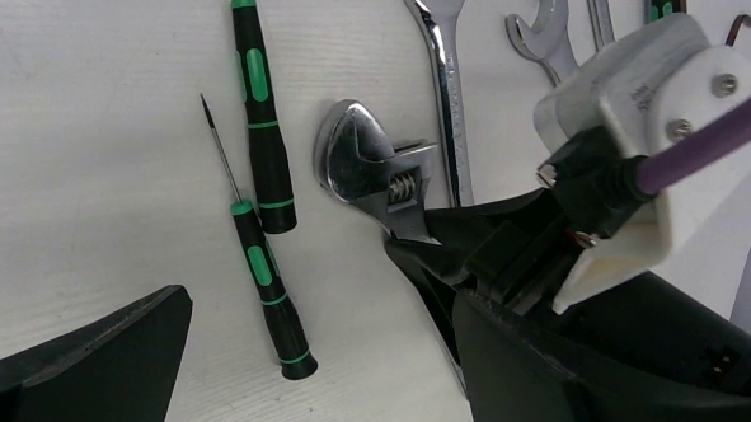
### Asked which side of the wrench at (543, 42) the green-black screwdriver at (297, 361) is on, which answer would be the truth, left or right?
left

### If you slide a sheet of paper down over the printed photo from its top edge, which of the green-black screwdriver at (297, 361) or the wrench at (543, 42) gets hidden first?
the wrench

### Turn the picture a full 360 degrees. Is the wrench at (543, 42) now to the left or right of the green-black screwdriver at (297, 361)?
right

